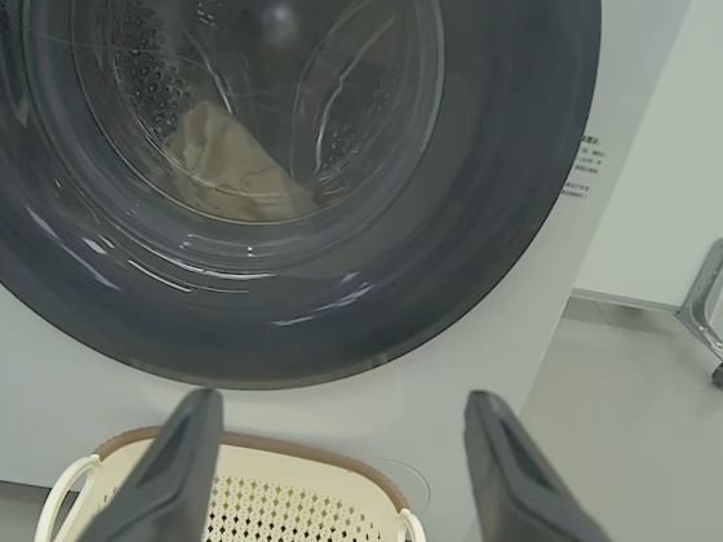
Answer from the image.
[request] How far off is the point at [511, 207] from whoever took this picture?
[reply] approx. 46.0 cm
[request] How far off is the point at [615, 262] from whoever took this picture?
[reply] approx. 126.5 cm
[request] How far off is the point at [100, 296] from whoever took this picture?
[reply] approx. 49.3 cm
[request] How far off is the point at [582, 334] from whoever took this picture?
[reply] approx. 127.6 cm
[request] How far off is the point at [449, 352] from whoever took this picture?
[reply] approx. 55.5 cm
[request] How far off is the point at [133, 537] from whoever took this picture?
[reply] approx. 7.3 cm
